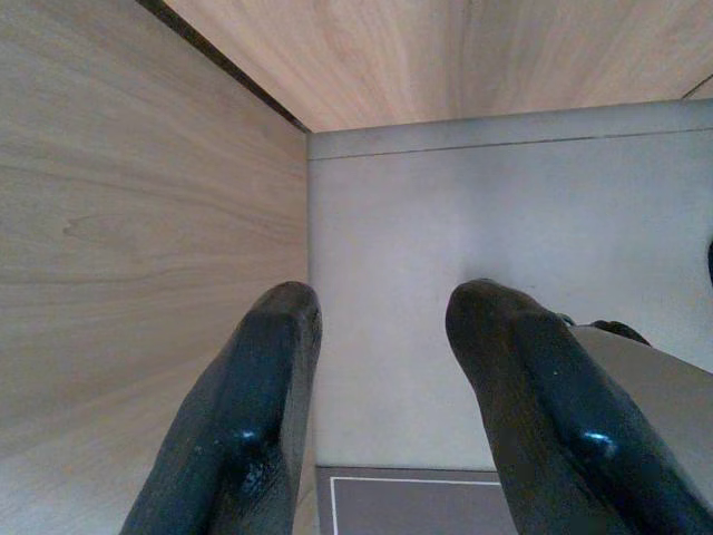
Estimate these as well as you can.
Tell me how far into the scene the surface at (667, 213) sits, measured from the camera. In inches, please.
24.0 inches.
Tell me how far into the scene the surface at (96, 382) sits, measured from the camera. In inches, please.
11.6 inches.
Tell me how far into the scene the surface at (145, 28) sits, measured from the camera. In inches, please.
13.4 inches.
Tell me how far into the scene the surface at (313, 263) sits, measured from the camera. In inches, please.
27.9 inches.
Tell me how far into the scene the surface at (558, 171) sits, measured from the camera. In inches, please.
25.0 inches.
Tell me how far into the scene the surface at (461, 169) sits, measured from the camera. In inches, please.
26.0 inches.
